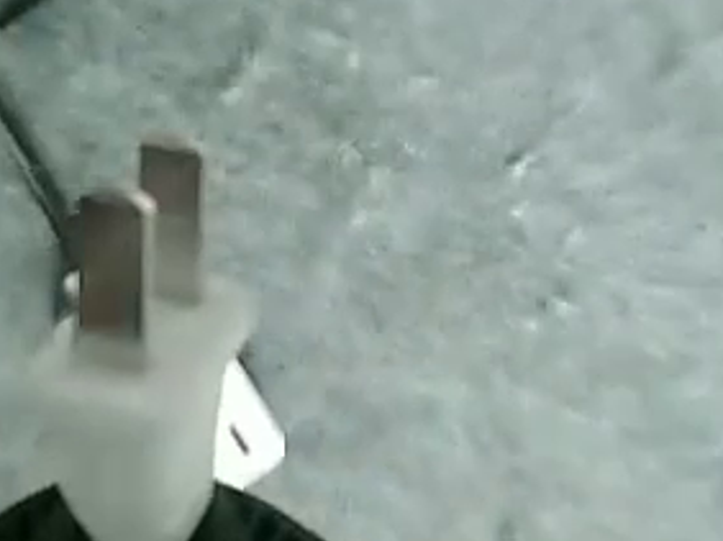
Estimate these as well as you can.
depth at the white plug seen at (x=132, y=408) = 5 in.
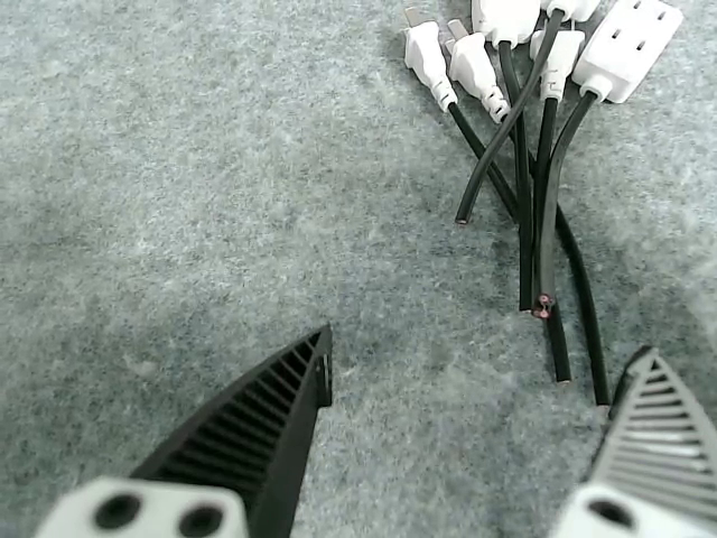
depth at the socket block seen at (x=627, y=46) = 9 in.
